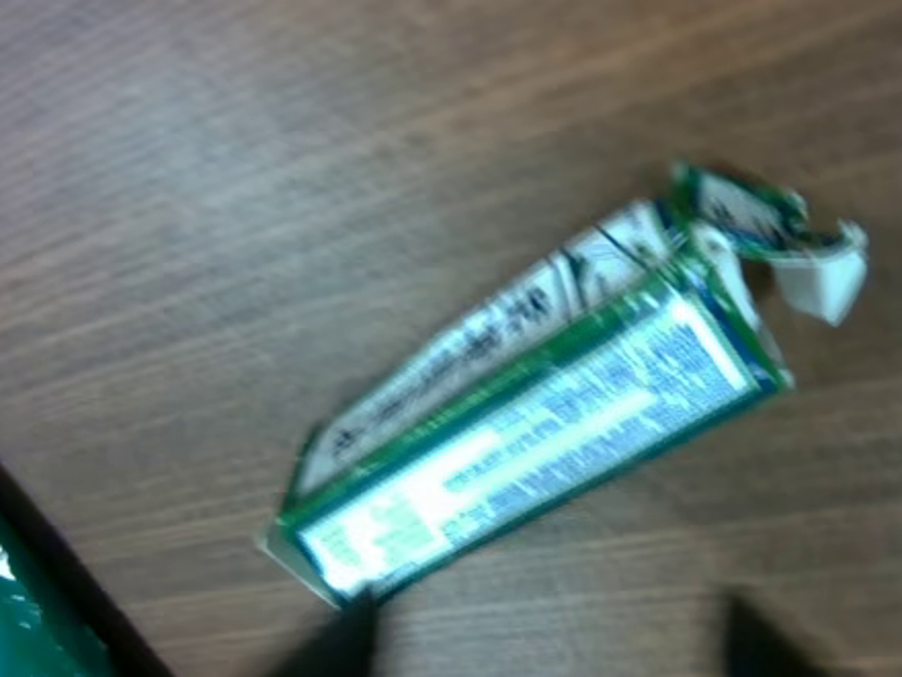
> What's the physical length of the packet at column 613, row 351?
0.112 metres
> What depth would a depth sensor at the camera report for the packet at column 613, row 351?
0.099 metres
